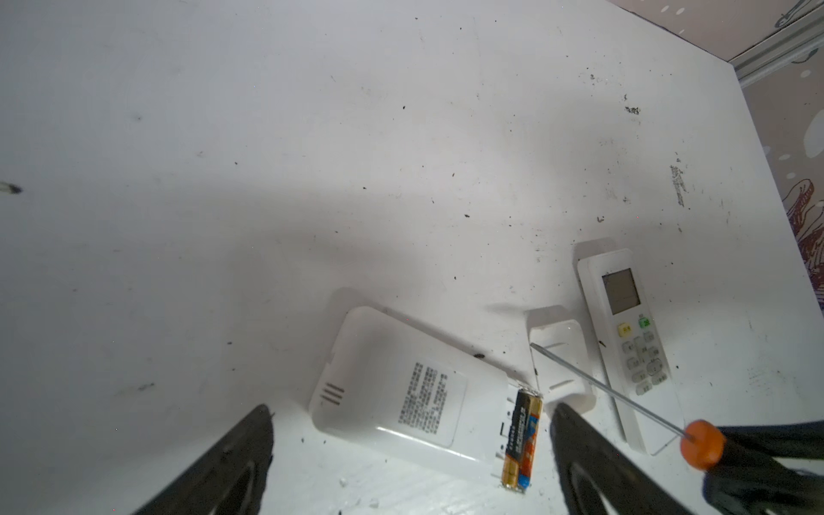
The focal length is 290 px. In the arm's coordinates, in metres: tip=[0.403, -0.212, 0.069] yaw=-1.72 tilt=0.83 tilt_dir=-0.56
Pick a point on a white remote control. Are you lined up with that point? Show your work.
White remote control: pixel (631, 346)
Going straight down, the gripper lands at: (371, 397)
Error right in the picture ≈ 0.185 m
Error up in the picture ≈ 0.019 m
Picture right, in the arm's axes = (cos(yaw), sin(yaw)) = (cos(-1.72), sin(-1.72)) = (-0.149, -0.989)
Picture up, in the arm's axes = (-sin(yaw), cos(yaw)) = (0.989, -0.149)
Move = error right × picture right + error up × picture up = 0.185 × (-0.149, -0.989) + 0.019 × (0.989, -0.149) = (-0.009, -0.186) m
Goal = tip + move = (0.403, -0.212) + (-0.009, -0.186) = (0.394, -0.398) m
Length of the move = √((-0.009)² + (-0.186)²) = 0.186 m
Lined up (within 0.02 m)? 0.186 ≥ 0.02, so no
